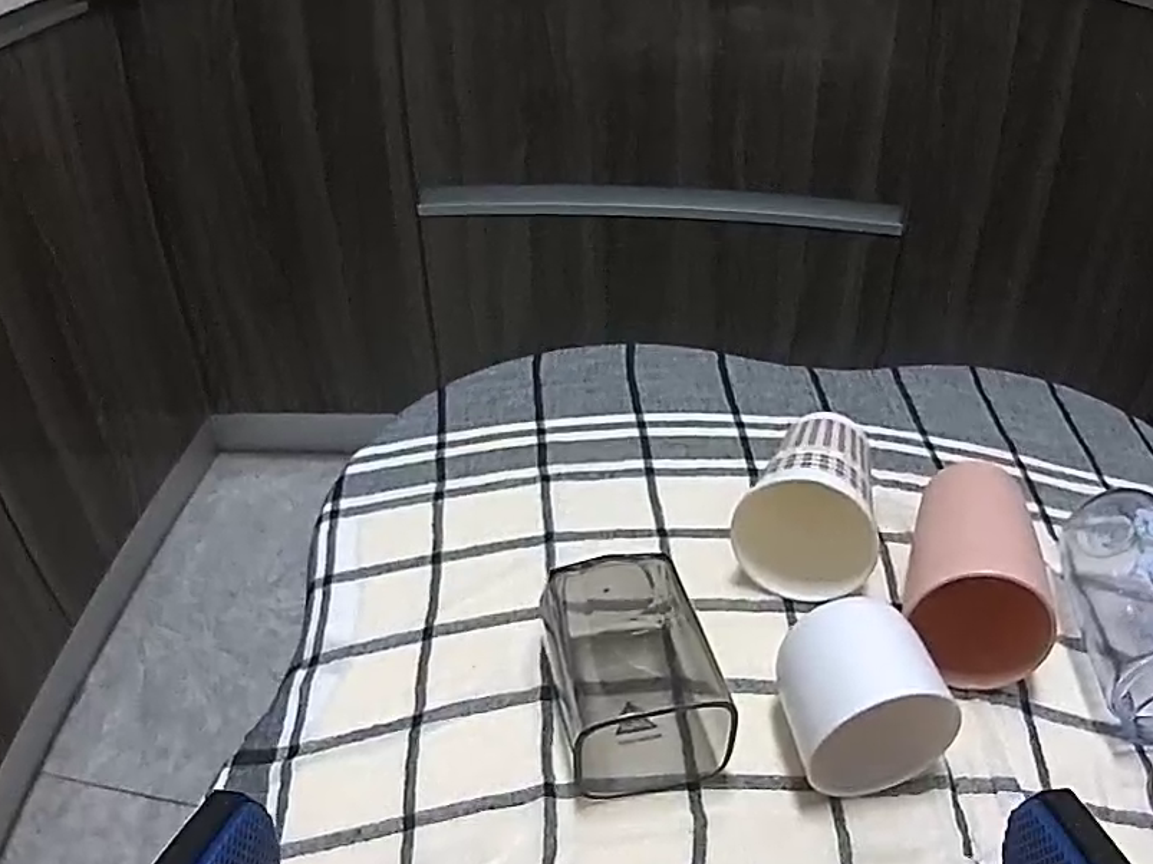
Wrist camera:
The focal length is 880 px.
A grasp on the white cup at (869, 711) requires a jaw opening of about 6.3 centimetres.
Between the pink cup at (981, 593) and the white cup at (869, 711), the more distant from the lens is the pink cup.
